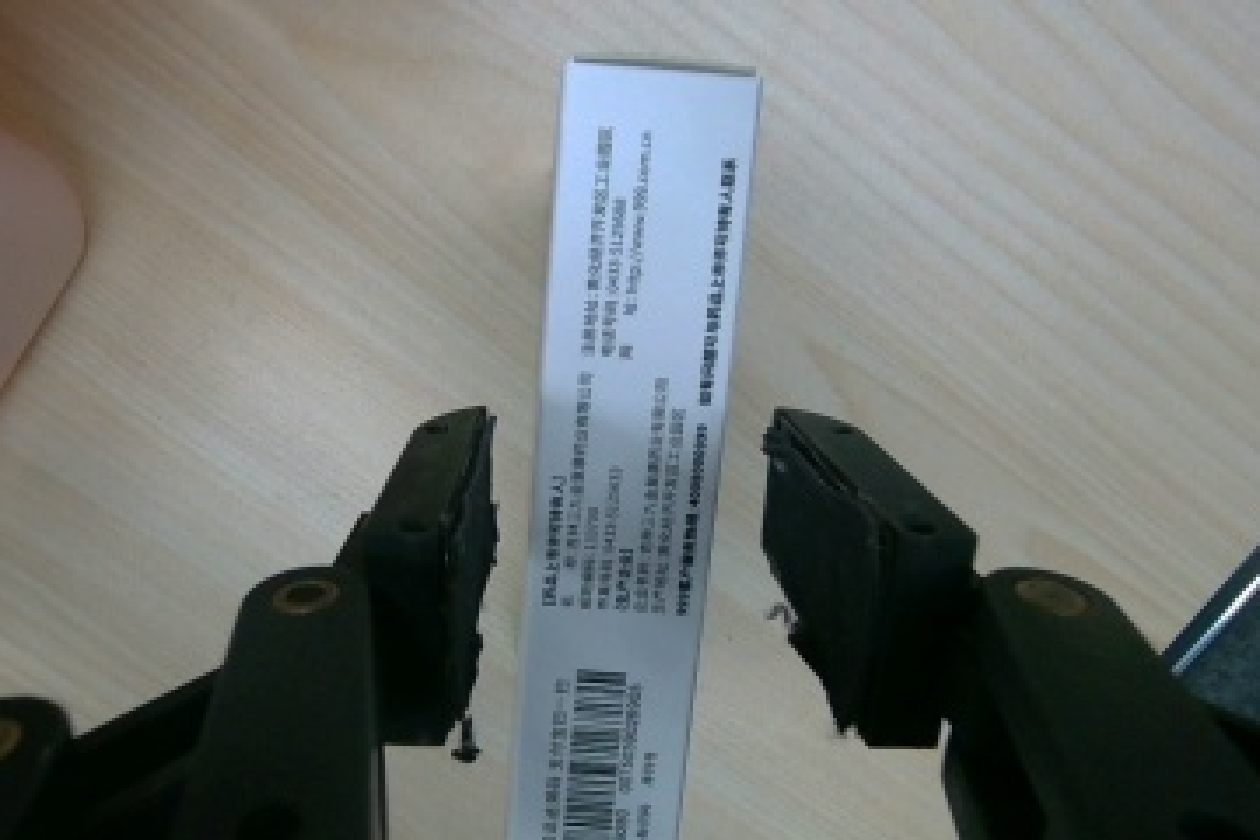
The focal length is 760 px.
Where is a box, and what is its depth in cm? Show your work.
Position in the image: (659, 117)
Edges: (538, 445), (716, 462)
Size in pixels = √((716 - 538)² + (462 - 445)²) = 179 px
Physical size ≈ 2.7 cm
Depth = focal length · physical size / size in pixels = 760 · 2.7 / 179 = 11.5 cm
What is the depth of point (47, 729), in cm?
5.4
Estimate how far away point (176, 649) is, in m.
0.22
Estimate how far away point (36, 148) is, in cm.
19.3
